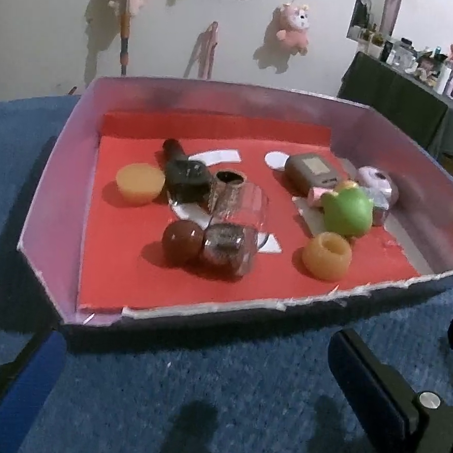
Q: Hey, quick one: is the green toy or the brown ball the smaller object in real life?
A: the brown ball
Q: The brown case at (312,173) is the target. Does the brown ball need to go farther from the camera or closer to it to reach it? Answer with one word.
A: farther
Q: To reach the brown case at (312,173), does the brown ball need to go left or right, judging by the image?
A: right
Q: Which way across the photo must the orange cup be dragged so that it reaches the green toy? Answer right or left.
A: right
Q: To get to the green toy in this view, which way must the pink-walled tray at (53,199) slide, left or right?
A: right
